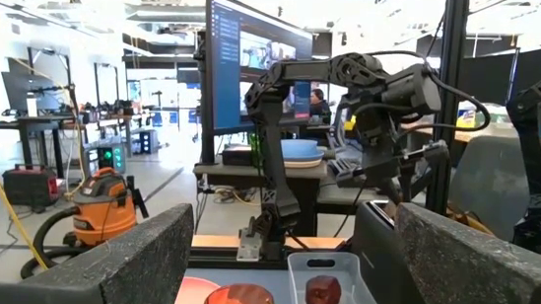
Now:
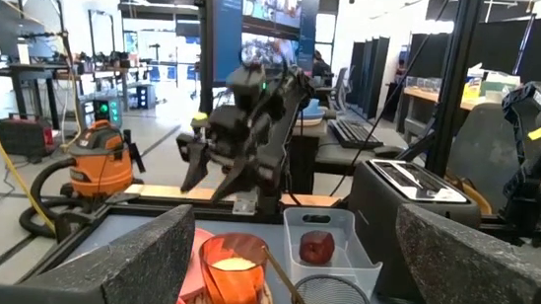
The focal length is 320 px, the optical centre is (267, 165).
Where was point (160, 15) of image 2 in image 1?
[161, 64]
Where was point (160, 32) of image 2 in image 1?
[162, 79]
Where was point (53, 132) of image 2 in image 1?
[58, 181]
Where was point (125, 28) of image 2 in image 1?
[129, 77]
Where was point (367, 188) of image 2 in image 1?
[369, 228]
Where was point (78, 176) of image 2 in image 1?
[81, 224]
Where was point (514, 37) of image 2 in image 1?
[502, 70]
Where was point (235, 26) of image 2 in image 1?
[233, 76]
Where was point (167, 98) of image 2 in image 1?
[169, 142]
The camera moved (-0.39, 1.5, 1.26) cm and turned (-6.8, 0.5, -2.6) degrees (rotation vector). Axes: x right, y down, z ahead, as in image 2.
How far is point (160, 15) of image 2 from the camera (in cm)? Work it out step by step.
Match in image 1: (161, 64)
Lens distortion: small
Corrected for the turn = (161, 64) rotated by (6.8, -0.5, 2.6) degrees = (159, 15)
Shift in x = 159 - 160 = -1 px, too small to triangulate
Depth ≈ 495.2 cm
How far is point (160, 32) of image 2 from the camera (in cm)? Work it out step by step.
Match in image 1: (162, 79)
Lens distortion: small
Corrected for the turn = (162, 79) rotated by (6.8, -0.5, 2.6) degrees = (160, 31)
Shift in y = 31 - 32 = -1 px, too small to triangulate
Depth ≈ 492.3 cm
